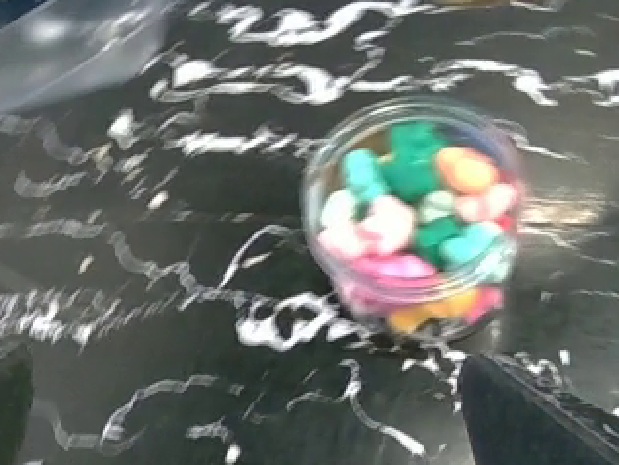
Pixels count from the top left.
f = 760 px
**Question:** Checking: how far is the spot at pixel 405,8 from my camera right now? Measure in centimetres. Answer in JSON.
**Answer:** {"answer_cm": 41.0}

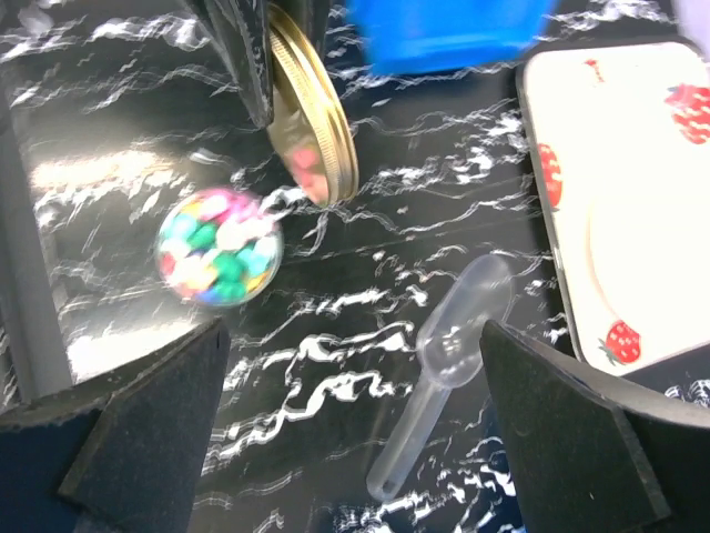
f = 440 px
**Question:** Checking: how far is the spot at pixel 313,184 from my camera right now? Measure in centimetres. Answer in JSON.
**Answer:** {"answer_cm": 18.6}

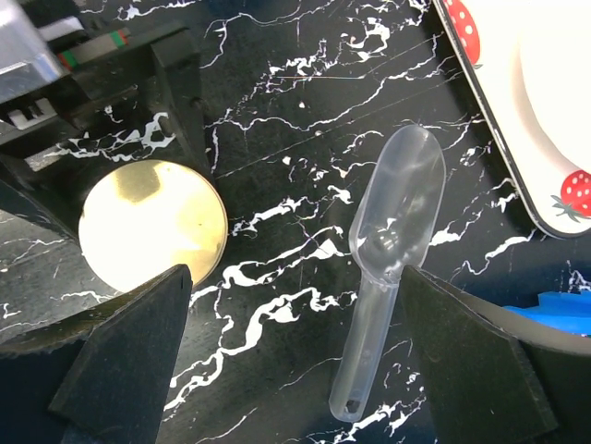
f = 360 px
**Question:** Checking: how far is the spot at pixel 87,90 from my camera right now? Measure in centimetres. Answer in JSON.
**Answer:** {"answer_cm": 18.0}

